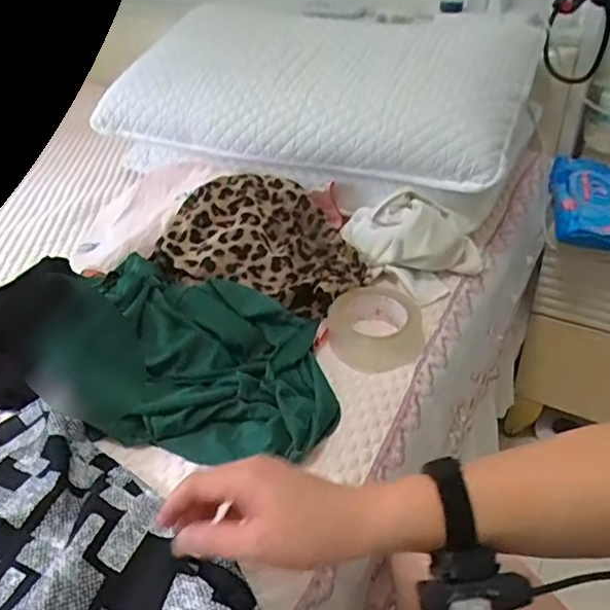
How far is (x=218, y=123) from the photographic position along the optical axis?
888mm

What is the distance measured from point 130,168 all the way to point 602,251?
0.81m

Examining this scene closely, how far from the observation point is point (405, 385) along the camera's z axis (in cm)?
63.7

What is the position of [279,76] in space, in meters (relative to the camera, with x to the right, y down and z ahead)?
(-0.041, -0.361, 0.918)

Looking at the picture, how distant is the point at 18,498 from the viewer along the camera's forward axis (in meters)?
0.52

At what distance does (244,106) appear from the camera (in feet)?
2.92

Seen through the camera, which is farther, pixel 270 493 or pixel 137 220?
pixel 137 220

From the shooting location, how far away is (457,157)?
29.70 inches

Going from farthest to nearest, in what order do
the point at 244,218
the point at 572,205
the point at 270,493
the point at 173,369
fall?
1. the point at 572,205
2. the point at 244,218
3. the point at 173,369
4. the point at 270,493

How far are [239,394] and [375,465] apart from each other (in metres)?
0.16

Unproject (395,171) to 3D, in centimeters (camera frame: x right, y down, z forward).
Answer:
(12.7, -18.8, 81.6)

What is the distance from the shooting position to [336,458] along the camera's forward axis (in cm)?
57.9

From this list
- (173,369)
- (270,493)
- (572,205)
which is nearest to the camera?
(270,493)

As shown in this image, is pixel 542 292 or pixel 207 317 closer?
pixel 207 317

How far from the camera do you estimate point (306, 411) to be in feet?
1.90

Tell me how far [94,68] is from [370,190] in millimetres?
949

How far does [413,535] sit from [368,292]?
15.00 inches

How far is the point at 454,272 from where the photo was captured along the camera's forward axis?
79.0 cm

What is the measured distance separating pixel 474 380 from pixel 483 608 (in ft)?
1.56

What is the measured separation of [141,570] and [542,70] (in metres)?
0.94

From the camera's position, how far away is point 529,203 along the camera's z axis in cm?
92.4

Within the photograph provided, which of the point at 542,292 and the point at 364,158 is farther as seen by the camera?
the point at 542,292

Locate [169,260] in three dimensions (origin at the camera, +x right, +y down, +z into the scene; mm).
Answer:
(-174, -57, 745)
